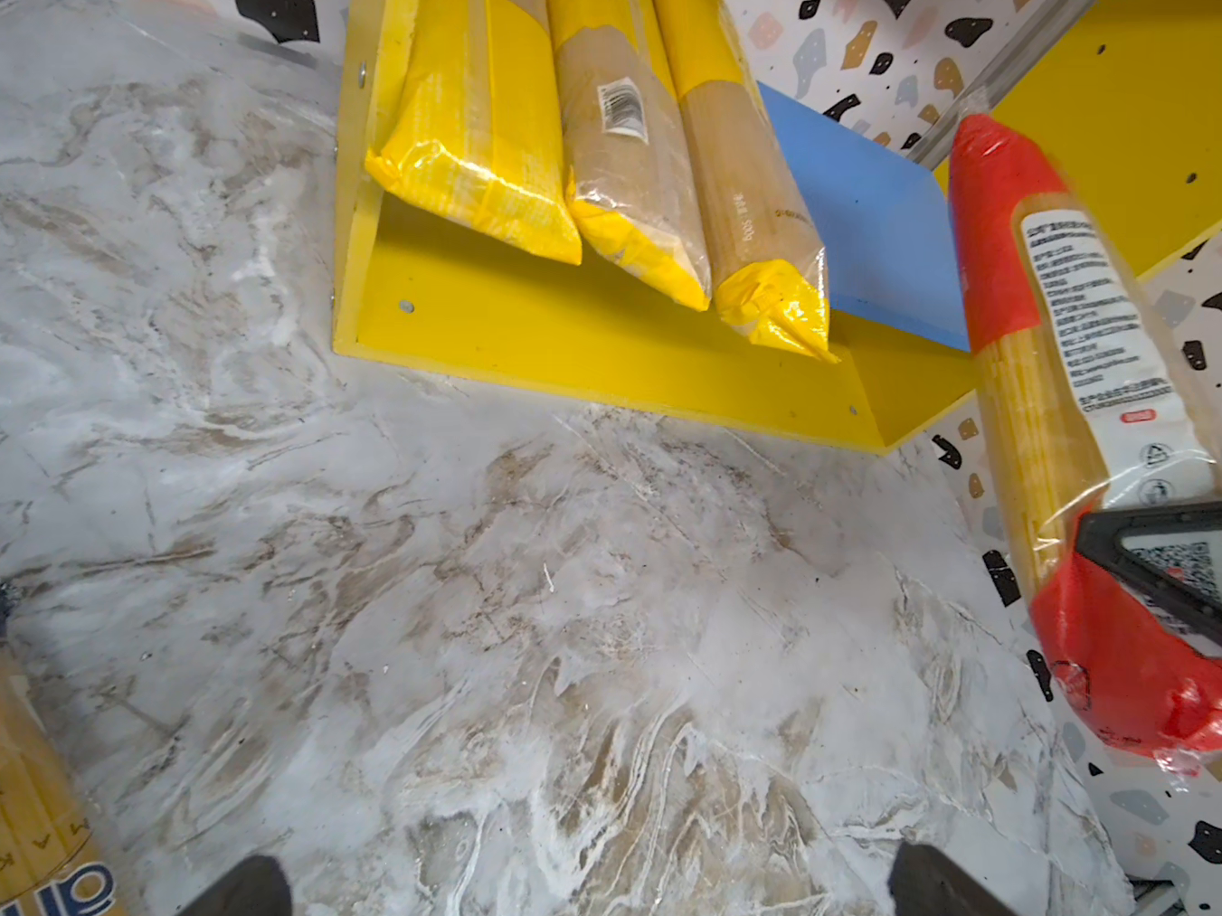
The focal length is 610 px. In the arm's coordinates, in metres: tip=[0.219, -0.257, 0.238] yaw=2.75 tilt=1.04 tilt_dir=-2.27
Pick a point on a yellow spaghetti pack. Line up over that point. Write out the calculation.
Yellow spaghetti pack: pixel (469, 159)
Going straight down, the gripper lands at: (352, 903)
Error right in the image: about -0.024 m, after correcting for the viewing angle (in raw pixels, the point is right of the landing spot)
Error up in the image: about 0.239 m
Image right, in the arm's axes = (cos(yaw), sin(yaw)) = (cos(2.75), sin(2.75)) = (-0.924, 0.382)
Image up, in the arm's axes = (-sin(yaw), cos(yaw)) = (-0.382, -0.924)
Move = error right * image right + error up * image up = -0.024 * (-0.924, 0.382) + 0.239 * (-0.382, -0.924) = (-0.069, -0.230) m
Target = tip + move = (0.219, -0.257) + (-0.069, -0.230) = (0.150, -0.487) m
Length of the move = sqrt((-0.069)^2 + (-0.230)^2) = 0.240 m
Lined up to begin with (within 0.02 m)? 0.240 >= 0.02, so no
